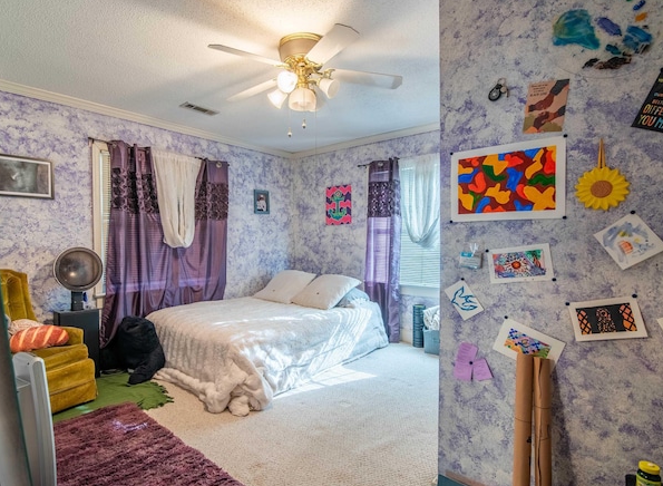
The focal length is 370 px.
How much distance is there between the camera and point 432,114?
3589mm

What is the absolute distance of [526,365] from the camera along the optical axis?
3.72 feet

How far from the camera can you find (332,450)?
213cm

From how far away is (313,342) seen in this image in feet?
10.7

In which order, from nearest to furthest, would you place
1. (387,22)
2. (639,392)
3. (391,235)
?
(639,392), (387,22), (391,235)

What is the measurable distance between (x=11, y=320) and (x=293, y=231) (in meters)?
3.17

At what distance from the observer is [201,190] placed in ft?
13.5

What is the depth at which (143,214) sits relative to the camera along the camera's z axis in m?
3.61

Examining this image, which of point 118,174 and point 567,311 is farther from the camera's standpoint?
point 118,174

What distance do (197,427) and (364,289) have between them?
8.07ft

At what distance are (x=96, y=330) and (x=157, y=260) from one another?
88 centimetres

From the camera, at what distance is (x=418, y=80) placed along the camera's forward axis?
109 inches

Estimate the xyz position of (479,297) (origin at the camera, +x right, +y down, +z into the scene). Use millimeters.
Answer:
(525, 192, 1283)

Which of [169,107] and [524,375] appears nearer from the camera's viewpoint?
[524,375]

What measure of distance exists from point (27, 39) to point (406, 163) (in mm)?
3260

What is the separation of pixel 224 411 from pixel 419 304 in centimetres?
236

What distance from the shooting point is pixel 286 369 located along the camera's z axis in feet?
9.82

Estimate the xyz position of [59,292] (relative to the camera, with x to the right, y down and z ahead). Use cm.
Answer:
(-235, 43, 320)

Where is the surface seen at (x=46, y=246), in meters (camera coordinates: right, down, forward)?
(-2.40, 0.03, 3.12)

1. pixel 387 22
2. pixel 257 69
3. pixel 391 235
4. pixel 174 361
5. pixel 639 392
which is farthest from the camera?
pixel 391 235

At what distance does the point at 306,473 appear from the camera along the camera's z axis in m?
1.92

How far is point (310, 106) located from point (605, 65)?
1579 millimetres

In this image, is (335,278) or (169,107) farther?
(335,278)
